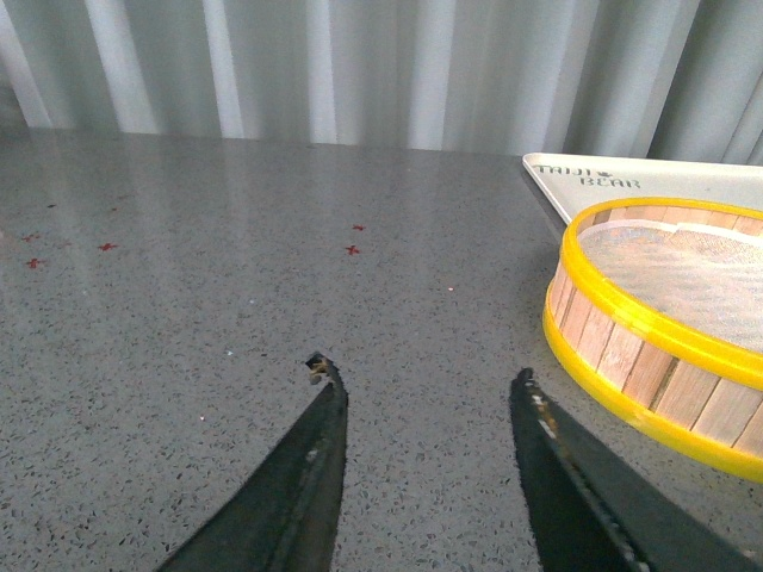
The steamer basket at pixel (687, 386): nearer than 130 millimeters to the end effector's fingertips? (Y/N)
N.
